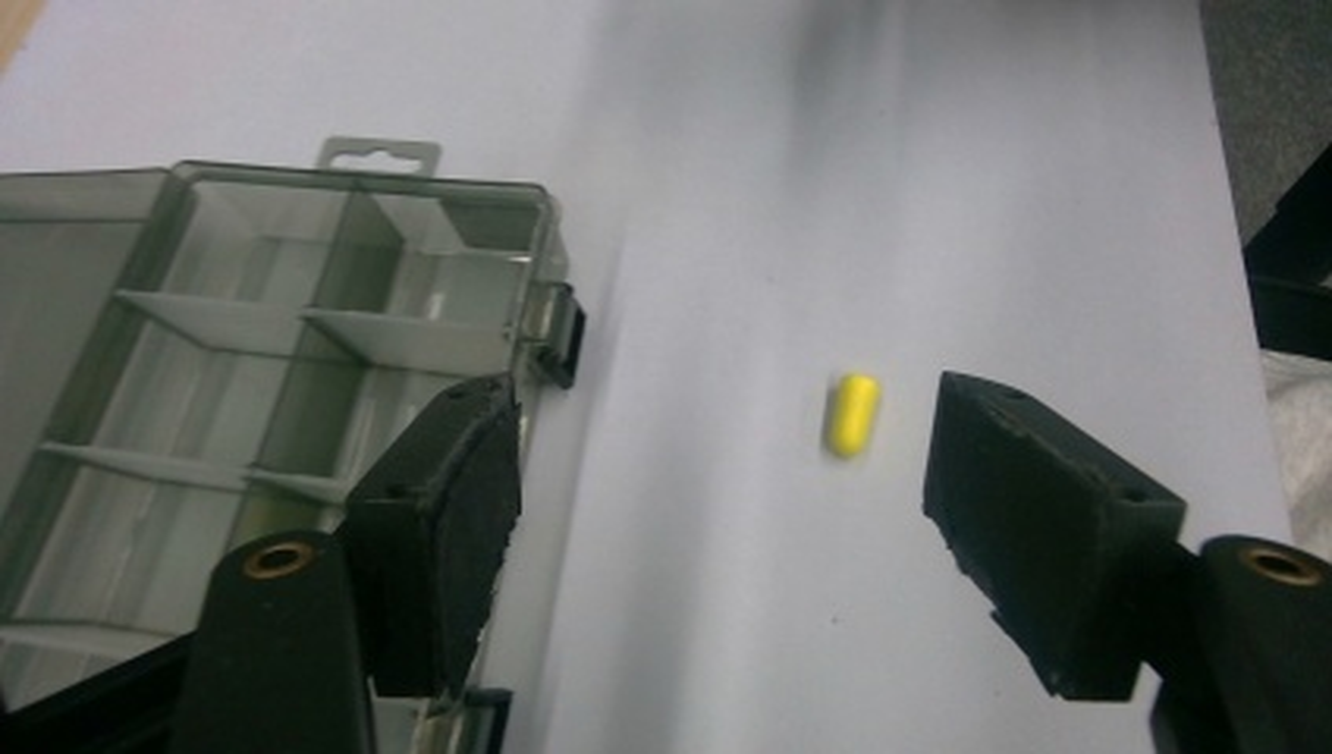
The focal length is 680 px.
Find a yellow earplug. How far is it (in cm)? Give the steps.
Position in the image: (859, 391)
Endpoints: (842, 453), (864, 374)
Size in the image = sqrt((864 - 842)**2 + (453 - 374)**2) = 82 px
Actual size ~ 2.5 cm
Depth = focal length * actual size / size in the image = 680 * 2.5 / 82 = 20.7 cm
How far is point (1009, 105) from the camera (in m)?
0.261
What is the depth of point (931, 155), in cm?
25.5
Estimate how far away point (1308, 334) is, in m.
0.383
